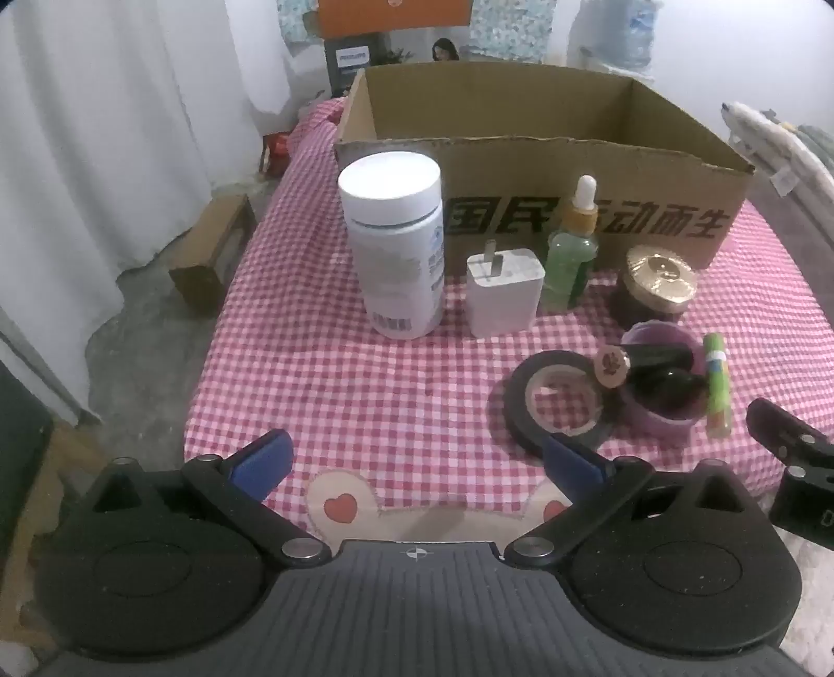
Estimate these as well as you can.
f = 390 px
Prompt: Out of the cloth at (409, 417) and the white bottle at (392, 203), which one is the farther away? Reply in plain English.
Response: Out of the cloth at (409, 417) and the white bottle at (392, 203), the one further from the camera is the cloth.

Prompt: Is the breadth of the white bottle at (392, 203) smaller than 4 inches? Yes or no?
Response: yes

